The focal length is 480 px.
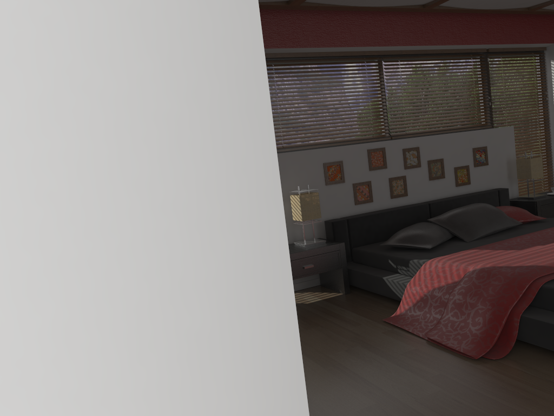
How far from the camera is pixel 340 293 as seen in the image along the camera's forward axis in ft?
12.9

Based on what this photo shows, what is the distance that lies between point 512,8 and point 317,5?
229 cm

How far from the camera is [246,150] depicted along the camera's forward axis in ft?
1.47

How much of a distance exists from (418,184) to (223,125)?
4523mm

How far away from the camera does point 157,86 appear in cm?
41

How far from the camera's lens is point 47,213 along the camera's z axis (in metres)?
0.38

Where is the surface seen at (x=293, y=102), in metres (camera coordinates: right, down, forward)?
(0.15, -0.98, 4.45)

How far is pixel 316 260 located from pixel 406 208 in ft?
3.86

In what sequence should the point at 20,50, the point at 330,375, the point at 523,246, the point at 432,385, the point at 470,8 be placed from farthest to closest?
the point at 470,8, the point at 523,246, the point at 330,375, the point at 432,385, the point at 20,50

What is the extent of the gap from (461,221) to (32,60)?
3991 mm

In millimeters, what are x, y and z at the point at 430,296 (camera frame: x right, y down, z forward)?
(973, 559, 3033)

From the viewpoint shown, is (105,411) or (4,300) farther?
(105,411)

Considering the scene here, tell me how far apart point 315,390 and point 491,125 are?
13.9 ft

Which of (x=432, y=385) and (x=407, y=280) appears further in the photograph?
(x=407, y=280)

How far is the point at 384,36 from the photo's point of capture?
182 inches

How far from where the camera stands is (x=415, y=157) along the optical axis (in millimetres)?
4693

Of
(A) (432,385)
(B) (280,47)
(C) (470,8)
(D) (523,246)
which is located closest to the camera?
(A) (432,385)

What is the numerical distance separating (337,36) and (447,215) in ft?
6.22

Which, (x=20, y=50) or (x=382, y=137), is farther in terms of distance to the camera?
(x=382, y=137)

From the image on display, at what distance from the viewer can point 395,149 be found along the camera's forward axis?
15.1ft

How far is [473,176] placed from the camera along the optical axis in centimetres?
503

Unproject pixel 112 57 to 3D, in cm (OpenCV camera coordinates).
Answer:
(-14, -12, 40)

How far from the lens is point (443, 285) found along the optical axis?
302cm
